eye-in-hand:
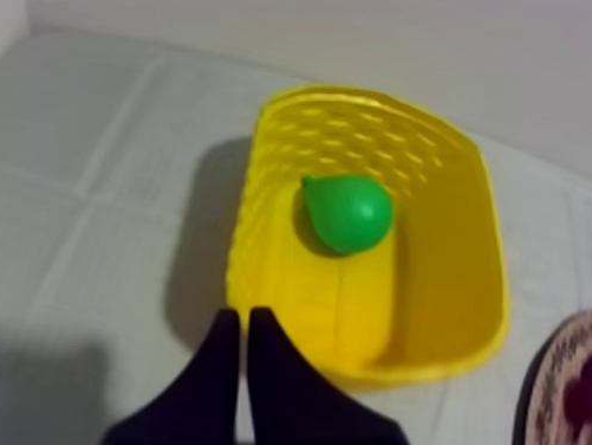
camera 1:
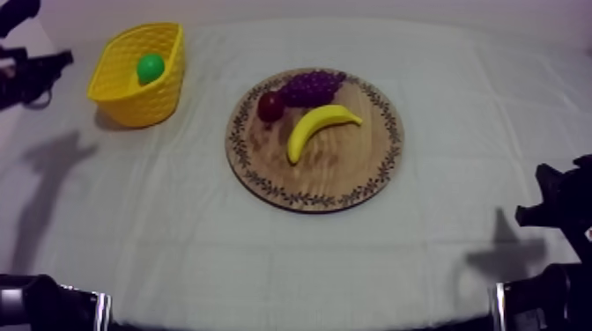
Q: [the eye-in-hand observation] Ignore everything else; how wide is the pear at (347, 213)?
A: Around 7.4 cm across.
